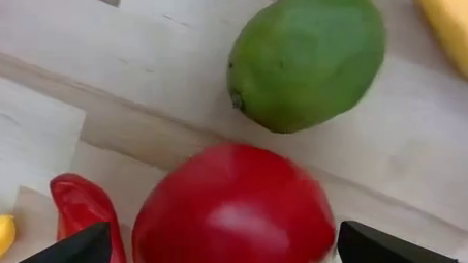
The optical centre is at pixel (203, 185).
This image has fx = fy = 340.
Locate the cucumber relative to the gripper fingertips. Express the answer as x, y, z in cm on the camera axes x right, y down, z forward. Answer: [2.2, -5.5, -0.8]
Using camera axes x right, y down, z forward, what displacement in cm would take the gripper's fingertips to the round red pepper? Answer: [-0.3, -0.2, -1.8]
